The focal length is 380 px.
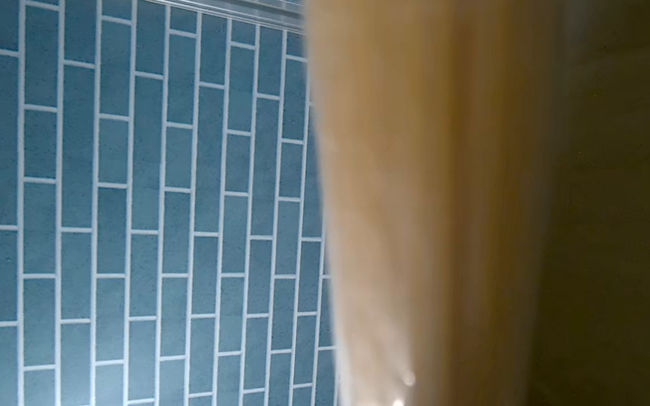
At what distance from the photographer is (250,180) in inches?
26.28

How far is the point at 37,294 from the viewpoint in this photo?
0.64m

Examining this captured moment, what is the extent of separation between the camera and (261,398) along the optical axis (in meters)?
0.70

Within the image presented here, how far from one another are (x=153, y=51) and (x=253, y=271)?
33.7 cm

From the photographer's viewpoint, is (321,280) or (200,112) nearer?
(200,112)

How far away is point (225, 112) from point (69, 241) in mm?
272

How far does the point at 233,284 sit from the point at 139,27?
0.38 m

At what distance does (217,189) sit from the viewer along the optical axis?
2.169 feet

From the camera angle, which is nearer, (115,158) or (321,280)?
(115,158)

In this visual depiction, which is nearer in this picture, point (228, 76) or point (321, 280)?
point (228, 76)

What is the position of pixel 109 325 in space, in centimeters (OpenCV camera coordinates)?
(-30.6, 17.2, 65.3)

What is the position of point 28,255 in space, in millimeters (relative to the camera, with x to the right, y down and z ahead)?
(-389, 69, 630)

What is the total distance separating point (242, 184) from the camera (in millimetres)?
666

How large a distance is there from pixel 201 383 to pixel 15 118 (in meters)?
0.43

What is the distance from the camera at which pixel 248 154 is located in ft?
2.18

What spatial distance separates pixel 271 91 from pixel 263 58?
1.90 inches

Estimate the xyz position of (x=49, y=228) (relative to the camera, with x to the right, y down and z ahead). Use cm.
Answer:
(-36.4, 3.5, 63.1)

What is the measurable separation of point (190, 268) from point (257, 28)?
36.7cm

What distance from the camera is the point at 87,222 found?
63.8cm

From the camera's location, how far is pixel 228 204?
666mm

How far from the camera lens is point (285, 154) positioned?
673 millimetres
